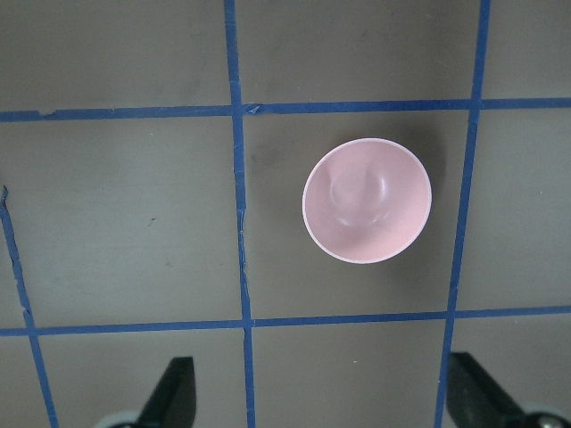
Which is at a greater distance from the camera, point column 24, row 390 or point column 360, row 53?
Point column 24, row 390
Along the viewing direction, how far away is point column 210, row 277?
About 17.9 inches
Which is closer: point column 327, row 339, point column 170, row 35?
Point column 170, row 35
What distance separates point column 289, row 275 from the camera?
About 18.0 inches
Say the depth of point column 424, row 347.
About 19.4 inches
